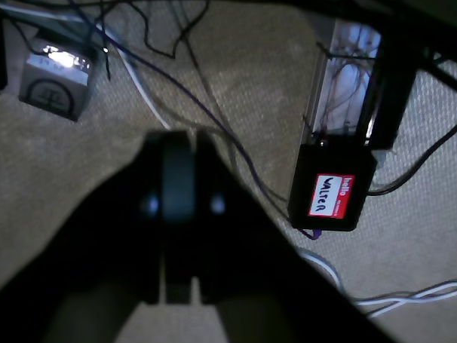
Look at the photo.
For the labelled black box at (331,195), the width is 0.105 m.
